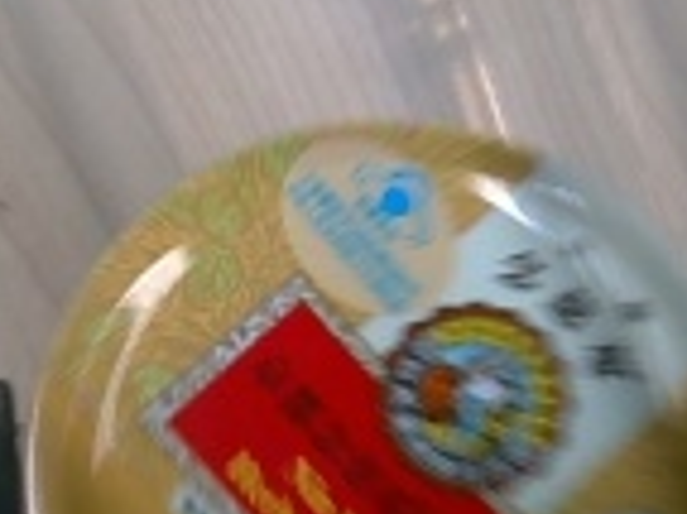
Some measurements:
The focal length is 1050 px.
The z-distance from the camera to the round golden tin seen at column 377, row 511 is 85 millimetres.
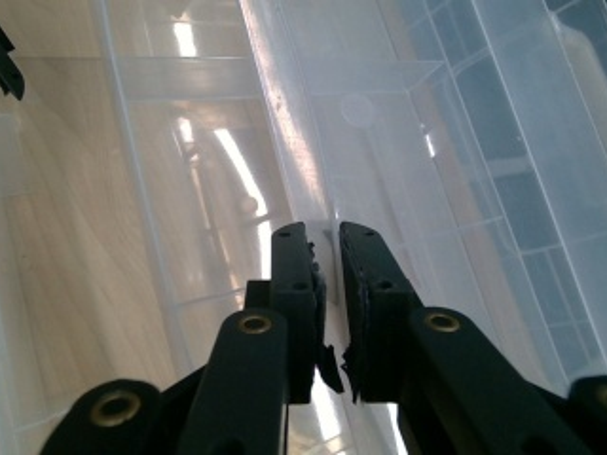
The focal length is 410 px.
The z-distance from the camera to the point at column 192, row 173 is 289 millimetres.
